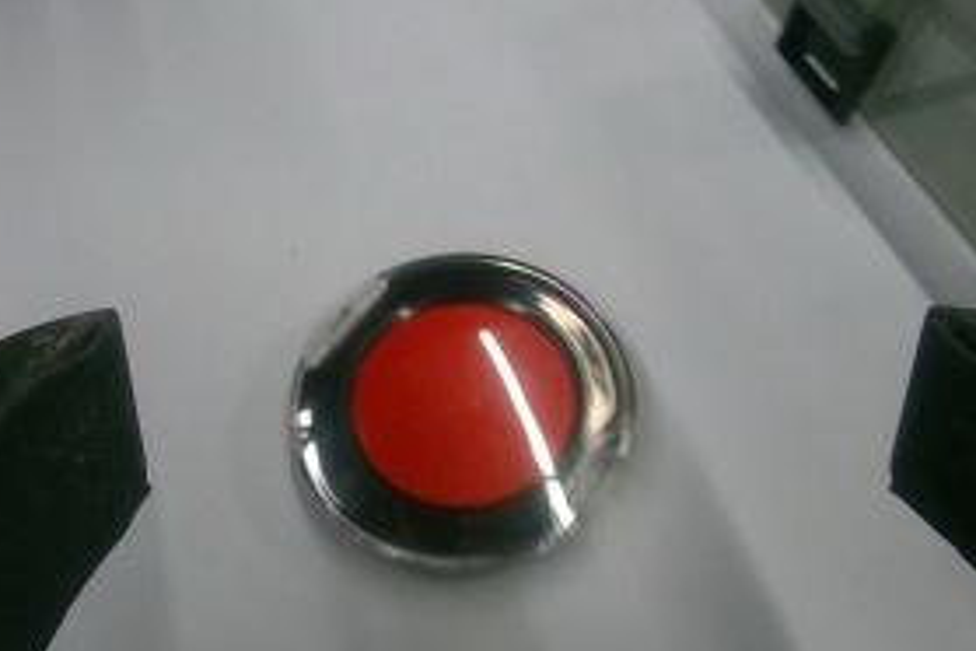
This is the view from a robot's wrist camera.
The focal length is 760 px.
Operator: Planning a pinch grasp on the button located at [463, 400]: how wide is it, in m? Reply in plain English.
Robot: For the button located at [463, 400], the width is 0.061m.
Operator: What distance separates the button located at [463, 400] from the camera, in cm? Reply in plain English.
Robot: The button located at [463, 400] has a depth from the camera of 13.8cm.
